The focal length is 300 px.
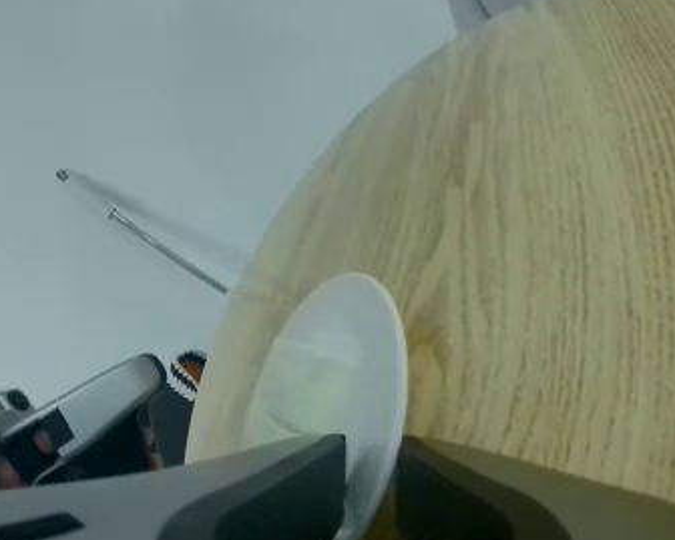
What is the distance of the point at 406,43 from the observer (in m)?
0.62

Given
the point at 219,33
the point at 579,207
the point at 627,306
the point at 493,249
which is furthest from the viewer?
the point at 219,33

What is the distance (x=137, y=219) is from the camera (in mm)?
686

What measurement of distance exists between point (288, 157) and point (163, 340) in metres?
0.63

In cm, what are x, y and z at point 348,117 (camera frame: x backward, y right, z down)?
(-68.5, 2.0, -36.1)

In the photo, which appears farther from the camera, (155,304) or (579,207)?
(155,304)

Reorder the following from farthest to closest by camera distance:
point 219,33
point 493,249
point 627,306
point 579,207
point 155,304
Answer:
point 155,304, point 219,33, point 493,249, point 579,207, point 627,306

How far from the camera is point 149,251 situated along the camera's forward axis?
0.73m

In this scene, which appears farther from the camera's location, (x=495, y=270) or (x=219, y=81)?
(x=219, y=81)

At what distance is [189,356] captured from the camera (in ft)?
2.87

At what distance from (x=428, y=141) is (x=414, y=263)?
0.10 meters

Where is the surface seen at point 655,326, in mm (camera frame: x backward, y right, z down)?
(-54, 83, 13)

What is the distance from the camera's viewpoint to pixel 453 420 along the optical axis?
0.299ft

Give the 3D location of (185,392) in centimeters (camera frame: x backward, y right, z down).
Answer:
(-82.1, -45.5, 35.2)

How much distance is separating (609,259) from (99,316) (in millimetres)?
1031

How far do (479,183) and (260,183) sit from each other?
65.9cm

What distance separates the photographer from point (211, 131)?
641 mm

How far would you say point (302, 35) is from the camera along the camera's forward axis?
22.77 inches

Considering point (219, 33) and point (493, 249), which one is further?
point (219, 33)

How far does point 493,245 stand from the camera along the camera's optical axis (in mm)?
113

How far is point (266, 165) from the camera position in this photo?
27.72 inches

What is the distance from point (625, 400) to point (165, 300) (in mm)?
922

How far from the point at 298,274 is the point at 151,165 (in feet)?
1.96
